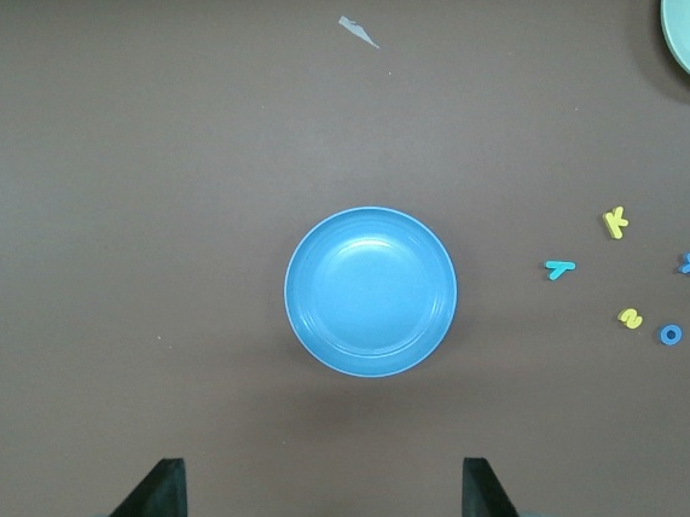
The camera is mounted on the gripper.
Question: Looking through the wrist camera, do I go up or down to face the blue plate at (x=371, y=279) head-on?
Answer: up

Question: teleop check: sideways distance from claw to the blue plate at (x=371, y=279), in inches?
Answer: right: 1.1

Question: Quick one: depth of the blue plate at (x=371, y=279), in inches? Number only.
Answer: 21.8

